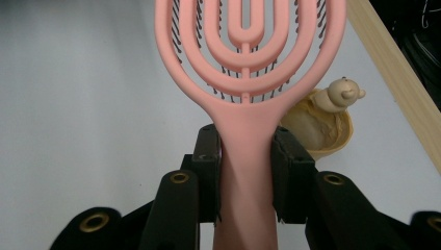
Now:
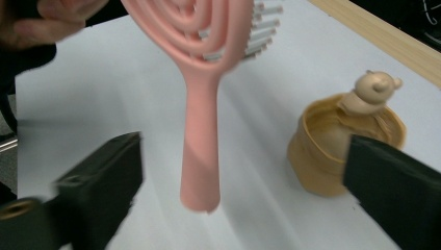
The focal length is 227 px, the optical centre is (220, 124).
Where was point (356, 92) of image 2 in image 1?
[328, 92]
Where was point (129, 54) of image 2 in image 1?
out of view
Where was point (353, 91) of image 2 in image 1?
[326, 90]
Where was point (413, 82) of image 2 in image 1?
[377, 89]
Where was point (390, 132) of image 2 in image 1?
[341, 131]
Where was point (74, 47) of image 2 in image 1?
out of view
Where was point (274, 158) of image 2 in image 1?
hidden
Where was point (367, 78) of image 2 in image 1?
[340, 84]
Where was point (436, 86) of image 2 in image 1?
[392, 97]
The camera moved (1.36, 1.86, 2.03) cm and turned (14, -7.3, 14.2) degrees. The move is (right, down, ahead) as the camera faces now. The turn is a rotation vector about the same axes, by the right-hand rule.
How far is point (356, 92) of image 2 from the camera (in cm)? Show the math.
Match in image 1: (328, 92)
Lens distortion: small
With the camera's turn undone = (328, 92) rotated by (-14, 7.3, -14.2) degrees = (358, 116)
Disparity in y = 116 − 92 = 24 px
Pixels from centre = 116 − 124 = -8 px
Depth = (focal length × move down − pixels from centre × move ahead) / disparity = (227 × 1.86 − (-8) × 2.03) / 24 = (422.22 − (-16.24)) / 24 = 438.46 / 24 = 18.3 cm
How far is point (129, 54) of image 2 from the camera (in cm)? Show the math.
Match in image 1: out of view, so can't triangulate
Depth ≈ 36.8 cm
